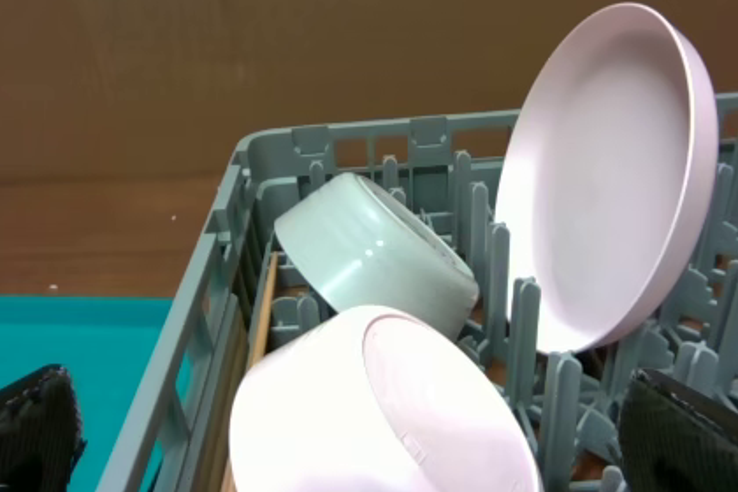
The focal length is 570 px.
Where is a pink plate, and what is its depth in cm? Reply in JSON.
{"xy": [607, 180], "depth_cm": 30.6}
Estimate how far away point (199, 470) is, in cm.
24.0
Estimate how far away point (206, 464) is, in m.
0.252
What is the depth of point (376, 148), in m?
0.457
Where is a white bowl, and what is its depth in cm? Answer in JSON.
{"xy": [373, 422], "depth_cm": 16.0}
